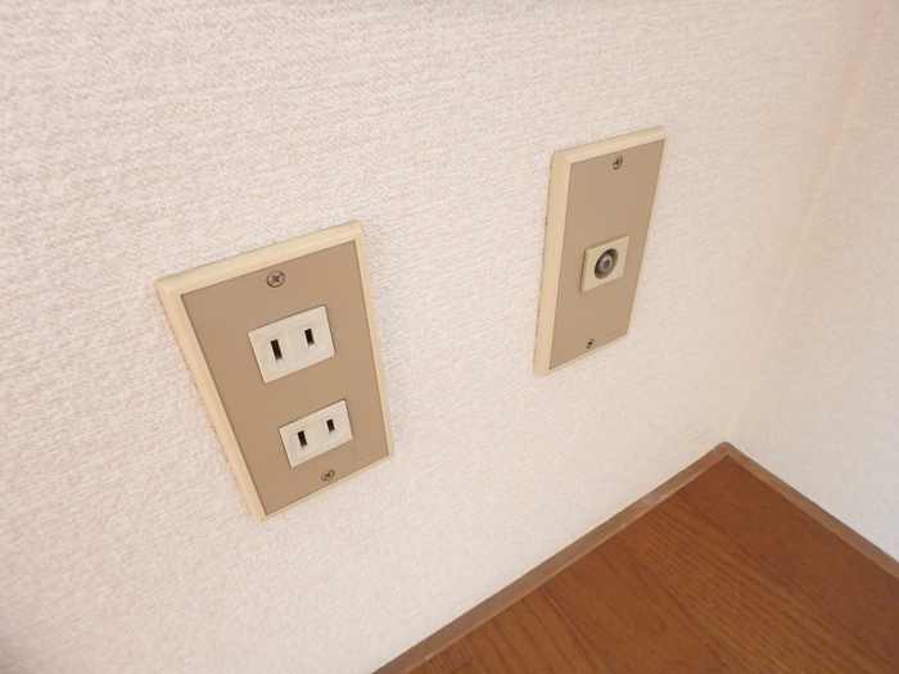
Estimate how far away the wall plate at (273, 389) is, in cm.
21.5
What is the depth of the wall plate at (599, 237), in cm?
27.7
